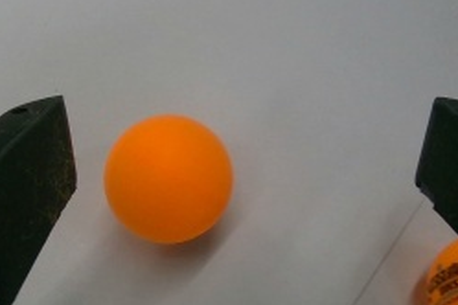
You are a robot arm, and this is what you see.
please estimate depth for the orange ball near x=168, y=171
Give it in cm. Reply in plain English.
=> The camera is separated from the orange ball near x=168, y=171 by 11 centimetres.
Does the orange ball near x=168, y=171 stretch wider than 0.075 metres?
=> Nope
